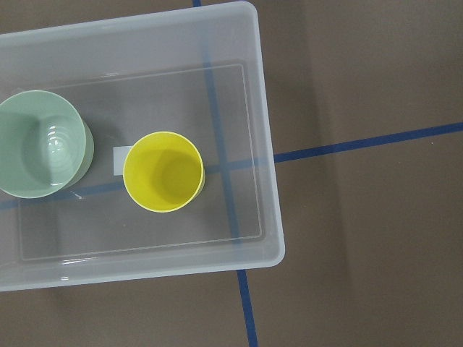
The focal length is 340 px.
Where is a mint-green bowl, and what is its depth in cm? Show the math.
Location: (45, 137)
Endpoints: (47, 91), (47, 195)
Apparent size = 195 - 91 = 104 px
Physical size ≈ 11.4 cm
Distance = focal length × physical size / apparent size = 340 × 11.4 / 104 = 37.3 cm
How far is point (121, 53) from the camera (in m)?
0.369
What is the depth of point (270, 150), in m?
0.299
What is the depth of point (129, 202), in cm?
40.1
